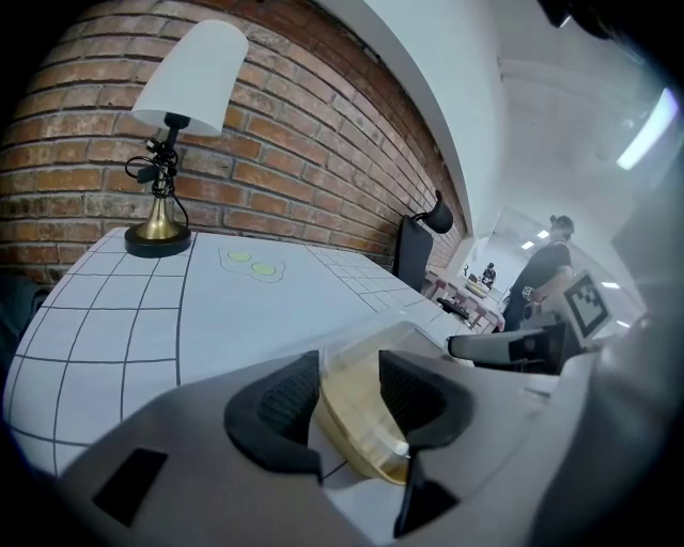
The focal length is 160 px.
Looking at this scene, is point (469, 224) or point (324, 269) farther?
point (469, 224)

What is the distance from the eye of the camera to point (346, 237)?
2.163 feet

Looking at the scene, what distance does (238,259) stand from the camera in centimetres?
28.3

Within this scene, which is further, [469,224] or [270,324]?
[469,224]

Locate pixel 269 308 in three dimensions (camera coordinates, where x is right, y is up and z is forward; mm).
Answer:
(-104, -48, 211)

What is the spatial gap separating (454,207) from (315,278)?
159.9 centimetres

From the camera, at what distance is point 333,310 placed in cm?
26.6

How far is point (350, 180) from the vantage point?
51.9 centimetres

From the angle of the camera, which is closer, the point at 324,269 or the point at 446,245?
the point at 324,269

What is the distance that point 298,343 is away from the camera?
7.07 inches

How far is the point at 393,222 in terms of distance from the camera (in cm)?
81.2

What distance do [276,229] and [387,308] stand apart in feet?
1.256

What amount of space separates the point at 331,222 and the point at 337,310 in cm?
39.5

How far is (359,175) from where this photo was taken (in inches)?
20.99

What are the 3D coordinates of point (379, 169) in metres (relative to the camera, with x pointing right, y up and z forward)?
(0.142, 0.417, 0.570)

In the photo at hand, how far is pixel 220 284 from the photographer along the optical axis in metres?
0.203

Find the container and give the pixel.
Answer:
(358, 416)

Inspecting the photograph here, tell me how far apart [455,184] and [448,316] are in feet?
3.436
